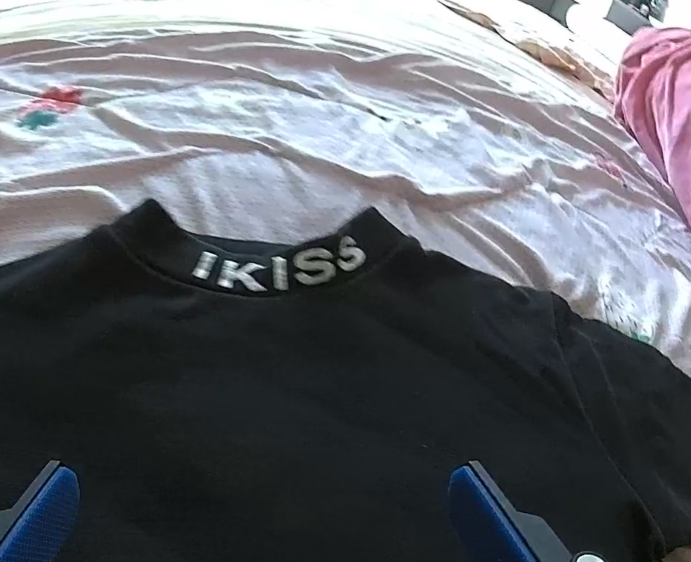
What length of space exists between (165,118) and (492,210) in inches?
10.22

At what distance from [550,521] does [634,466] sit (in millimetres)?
73

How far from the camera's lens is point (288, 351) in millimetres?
210

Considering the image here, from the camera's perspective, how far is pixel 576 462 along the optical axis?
203 mm

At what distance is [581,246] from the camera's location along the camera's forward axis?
1.115 ft

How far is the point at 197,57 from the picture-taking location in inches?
15.49

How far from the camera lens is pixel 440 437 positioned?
19.6cm

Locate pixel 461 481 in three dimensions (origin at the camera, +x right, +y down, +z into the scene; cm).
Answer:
(3.1, 4.9, 10.5)

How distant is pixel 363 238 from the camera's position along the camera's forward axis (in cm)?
26.2

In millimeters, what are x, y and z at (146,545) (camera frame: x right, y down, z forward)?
(-68, 93, 130)

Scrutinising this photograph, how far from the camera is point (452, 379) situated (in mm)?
220

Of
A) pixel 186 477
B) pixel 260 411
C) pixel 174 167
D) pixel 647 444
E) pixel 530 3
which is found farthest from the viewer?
pixel 530 3

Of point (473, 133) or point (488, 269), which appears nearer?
point (488, 269)

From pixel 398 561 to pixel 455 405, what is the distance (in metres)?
0.082

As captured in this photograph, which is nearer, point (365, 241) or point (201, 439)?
point (201, 439)

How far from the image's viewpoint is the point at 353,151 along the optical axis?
34.4 cm

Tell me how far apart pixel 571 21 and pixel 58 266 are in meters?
2.670

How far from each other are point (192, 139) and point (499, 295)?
23.2cm

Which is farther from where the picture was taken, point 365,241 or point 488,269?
point 488,269

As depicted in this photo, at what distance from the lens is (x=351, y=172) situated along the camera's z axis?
0.313m

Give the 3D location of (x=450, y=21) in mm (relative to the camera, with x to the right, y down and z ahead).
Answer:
(226, -509, 780)

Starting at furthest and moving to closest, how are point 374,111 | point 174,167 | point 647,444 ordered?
point 374,111 > point 174,167 > point 647,444

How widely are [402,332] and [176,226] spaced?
0.434ft
